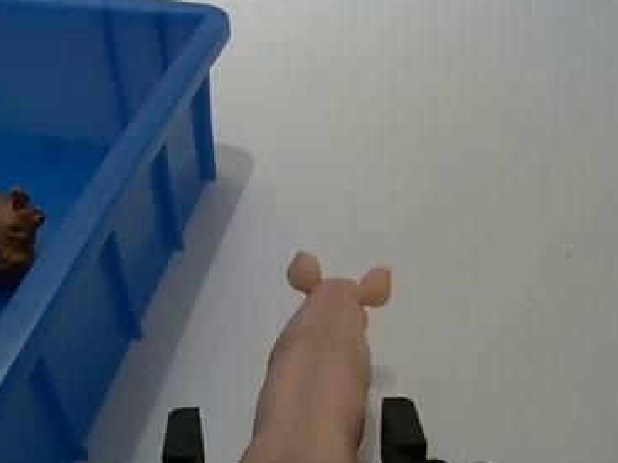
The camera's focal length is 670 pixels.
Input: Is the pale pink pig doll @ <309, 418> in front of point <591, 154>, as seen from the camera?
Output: yes
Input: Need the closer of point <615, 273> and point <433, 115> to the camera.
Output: point <615, 273>
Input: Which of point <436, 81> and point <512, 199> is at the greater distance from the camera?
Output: point <436, 81>
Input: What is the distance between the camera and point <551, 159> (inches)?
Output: 12.8 inches
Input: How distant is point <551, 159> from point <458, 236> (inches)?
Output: 3.0 inches
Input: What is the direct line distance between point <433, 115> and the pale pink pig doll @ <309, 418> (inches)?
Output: 9.1 inches
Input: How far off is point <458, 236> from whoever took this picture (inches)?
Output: 11.2 inches
